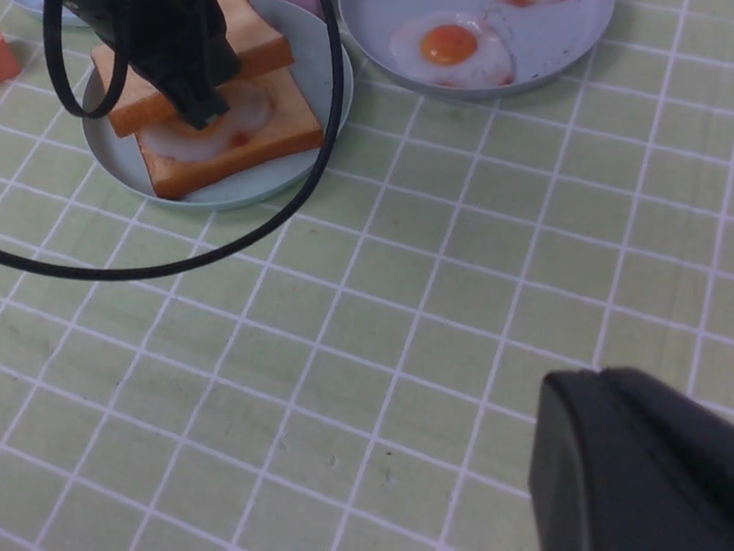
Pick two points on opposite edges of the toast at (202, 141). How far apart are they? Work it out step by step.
Real size ≈ 11.3 cm
Opposite edges: (145, 162), (307, 103)
Size in pixels = √((307 - 145)² + (162 - 103)²) = 172 px
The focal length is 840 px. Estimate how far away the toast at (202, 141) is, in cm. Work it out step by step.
Depth = focal length · real size / size in pixels = 840 · 11.3 / 172 = 55.2 cm
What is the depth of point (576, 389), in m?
0.102
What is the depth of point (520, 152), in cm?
53.6
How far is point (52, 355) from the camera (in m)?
0.503
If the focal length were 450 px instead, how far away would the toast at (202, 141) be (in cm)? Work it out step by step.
Depth = focal length · real size / size in pixels = 450 · 11.3 / 172 = 29.6 cm
